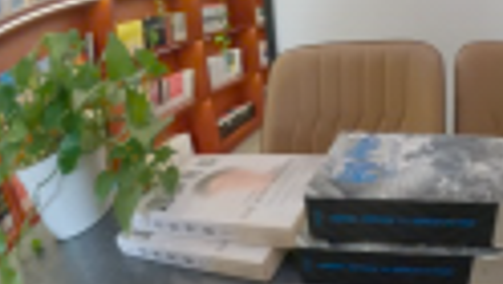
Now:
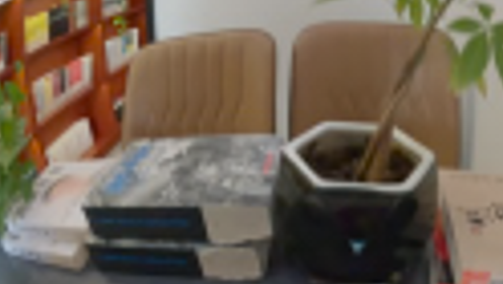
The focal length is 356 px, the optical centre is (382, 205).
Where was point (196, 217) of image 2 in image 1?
[488, 215]
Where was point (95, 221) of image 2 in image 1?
[319, 217]
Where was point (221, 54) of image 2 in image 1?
[381, 64]
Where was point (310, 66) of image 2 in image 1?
[473, 83]
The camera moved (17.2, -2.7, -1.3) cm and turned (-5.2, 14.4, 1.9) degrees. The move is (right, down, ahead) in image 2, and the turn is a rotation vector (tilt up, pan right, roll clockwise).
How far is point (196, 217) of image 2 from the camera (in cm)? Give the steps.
In image 1: (488, 215)
Lens distortion: too large to triangulate
Depth ≈ 27.5 cm
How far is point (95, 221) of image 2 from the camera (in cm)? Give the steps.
In image 1: (319, 217)
Lens distortion: too large to triangulate
Depth ≈ 26.0 cm
